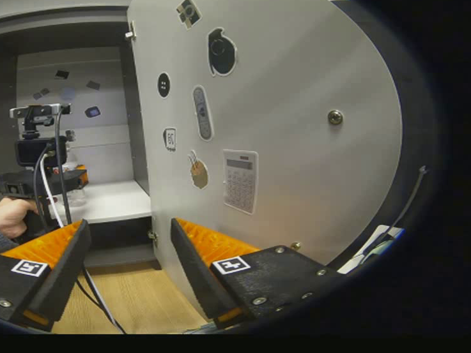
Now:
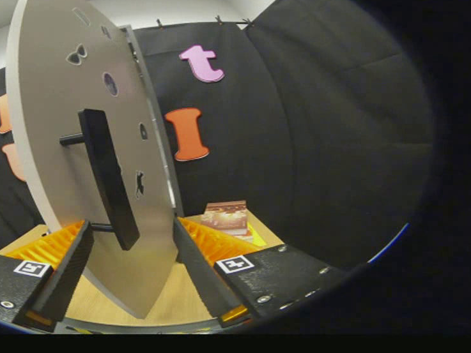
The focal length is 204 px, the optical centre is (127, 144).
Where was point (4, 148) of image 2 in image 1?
out of view
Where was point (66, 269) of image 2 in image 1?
on the gripper
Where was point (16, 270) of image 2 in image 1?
on the gripper
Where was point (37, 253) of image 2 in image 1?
on the gripper
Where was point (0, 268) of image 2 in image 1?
on the gripper
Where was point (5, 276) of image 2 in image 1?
on the gripper
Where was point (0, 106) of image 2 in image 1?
out of view
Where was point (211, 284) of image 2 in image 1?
on the gripper
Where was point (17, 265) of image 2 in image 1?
on the gripper
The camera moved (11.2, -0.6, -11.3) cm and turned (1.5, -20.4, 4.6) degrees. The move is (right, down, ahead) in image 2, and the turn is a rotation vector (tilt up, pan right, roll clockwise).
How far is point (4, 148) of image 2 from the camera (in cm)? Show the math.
In image 1: out of view, so can't triangulate
Estimated depth ≈ 109.6 cm
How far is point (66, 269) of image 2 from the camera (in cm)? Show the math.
In image 1: it moves with the camera, so can't triangulate
Estimated depth ≈ 8.3 cm
